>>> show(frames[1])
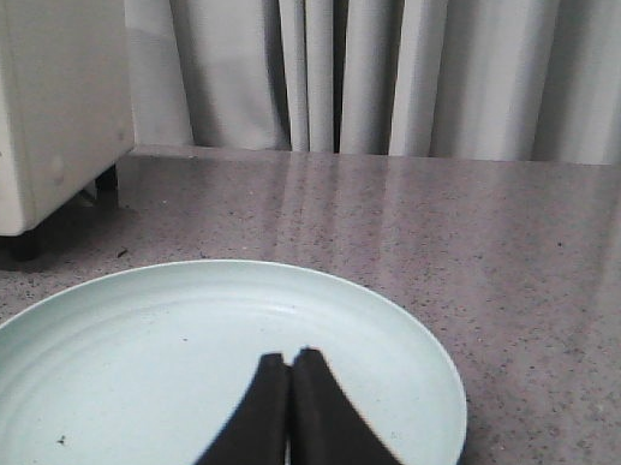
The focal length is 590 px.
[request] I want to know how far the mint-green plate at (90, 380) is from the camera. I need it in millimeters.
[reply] 257 millimeters.
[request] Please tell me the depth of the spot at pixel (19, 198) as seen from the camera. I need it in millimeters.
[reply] 339 millimeters.
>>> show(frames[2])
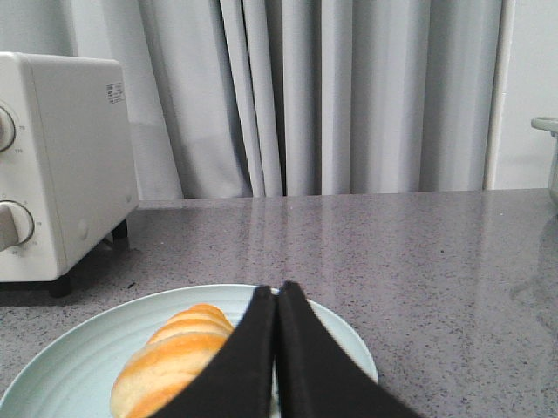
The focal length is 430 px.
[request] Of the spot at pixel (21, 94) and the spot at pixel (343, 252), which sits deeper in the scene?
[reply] The spot at pixel (343, 252).
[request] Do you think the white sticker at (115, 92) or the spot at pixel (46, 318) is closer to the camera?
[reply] The spot at pixel (46, 318).
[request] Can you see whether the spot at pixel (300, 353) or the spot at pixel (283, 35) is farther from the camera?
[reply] The spot at pixel (283, 35).
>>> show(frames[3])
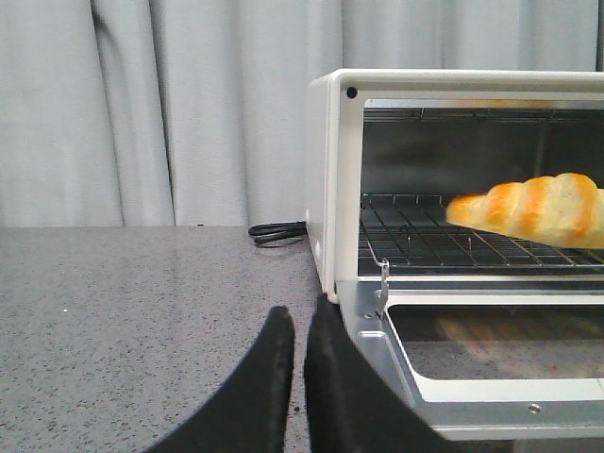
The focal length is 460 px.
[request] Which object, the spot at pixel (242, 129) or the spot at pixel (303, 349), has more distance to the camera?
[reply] The spot at pixel (242, 129).
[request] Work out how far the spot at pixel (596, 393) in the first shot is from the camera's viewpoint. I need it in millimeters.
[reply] 274 millimeters.
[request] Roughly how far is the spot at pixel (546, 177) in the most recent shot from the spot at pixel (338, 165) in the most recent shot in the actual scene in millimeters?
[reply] 164 millimeters.
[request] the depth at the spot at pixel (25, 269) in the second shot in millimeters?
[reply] 347 millimeters.
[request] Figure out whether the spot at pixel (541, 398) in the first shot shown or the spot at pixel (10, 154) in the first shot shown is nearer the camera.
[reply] The spot at pixel (541, 398) in the first shot shown.
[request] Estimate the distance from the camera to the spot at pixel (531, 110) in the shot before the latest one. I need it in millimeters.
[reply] 661 millimeters.
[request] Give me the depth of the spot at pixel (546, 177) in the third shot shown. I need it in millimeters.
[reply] 359 millimeters.
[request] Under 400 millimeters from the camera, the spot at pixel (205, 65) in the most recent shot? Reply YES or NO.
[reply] NO.
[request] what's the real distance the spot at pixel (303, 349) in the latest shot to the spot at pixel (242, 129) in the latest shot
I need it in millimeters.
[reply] 572 millimeters.
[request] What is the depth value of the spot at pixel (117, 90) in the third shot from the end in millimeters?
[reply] 468 millimeters.
